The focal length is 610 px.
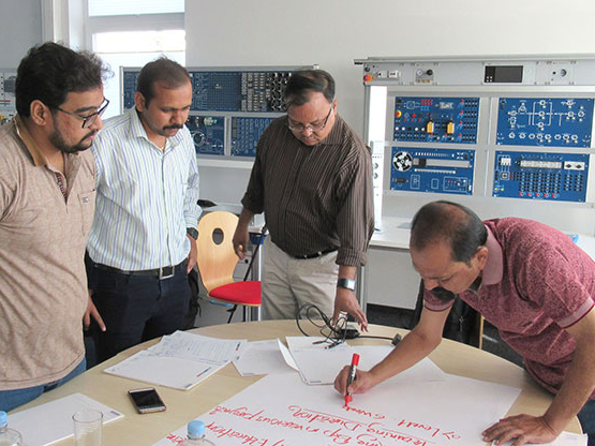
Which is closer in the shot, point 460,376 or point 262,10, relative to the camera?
point 460,376

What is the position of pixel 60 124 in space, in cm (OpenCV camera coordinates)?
(-56, -23, 143)

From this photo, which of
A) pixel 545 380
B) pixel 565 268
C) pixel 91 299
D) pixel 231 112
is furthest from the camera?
pixel 231 112

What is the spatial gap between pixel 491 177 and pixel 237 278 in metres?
1.77

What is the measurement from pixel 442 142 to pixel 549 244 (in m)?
2.76

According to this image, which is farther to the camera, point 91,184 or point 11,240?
point 91,184

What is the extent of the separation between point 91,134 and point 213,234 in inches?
92.0

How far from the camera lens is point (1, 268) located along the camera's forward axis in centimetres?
139

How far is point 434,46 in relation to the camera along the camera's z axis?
4253 millimetres

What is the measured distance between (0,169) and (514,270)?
1.17 m

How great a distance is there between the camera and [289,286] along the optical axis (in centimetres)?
232

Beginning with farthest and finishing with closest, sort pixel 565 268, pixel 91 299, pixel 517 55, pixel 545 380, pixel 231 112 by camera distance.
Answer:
pixel 231 112, pixel 517 55, pixel 91 299, pixel 545 380, pixel 565 268

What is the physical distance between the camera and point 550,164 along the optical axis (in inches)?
149

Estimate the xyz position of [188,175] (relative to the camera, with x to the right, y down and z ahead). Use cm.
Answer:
(-42, -18, 232)

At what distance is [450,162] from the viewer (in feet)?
13.2

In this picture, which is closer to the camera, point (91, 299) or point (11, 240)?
point (11, 240)

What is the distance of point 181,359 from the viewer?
1.69 metres

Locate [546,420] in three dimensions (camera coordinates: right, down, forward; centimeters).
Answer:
(53, 42, 131)

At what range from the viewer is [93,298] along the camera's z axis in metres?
2.06

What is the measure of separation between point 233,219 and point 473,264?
97.0 inches

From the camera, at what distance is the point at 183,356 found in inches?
67.5

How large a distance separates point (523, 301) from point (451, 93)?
2.85 m

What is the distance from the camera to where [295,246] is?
7.42 feet
